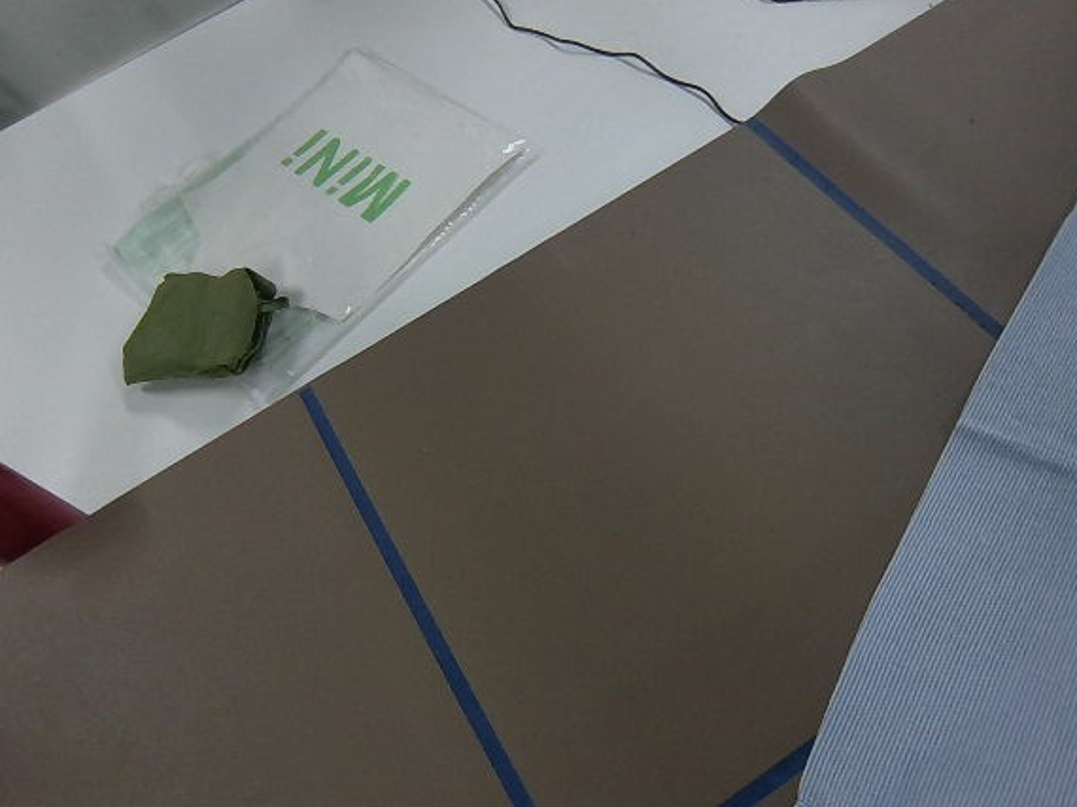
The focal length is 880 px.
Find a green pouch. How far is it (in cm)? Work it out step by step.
Pixel: (197, 327)
Edge pixels: (133, 330), (270, 319)
Size in the image = √((270 - 133)² + (330 - 319)²) = 137 px
True size ≈ 12.7 cm
Depth = focal length × true size / size in the image = 880 × 12.7 / 137 = 81.6 cm
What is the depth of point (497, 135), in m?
0.89
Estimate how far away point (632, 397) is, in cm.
59.0
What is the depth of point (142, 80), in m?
1.04
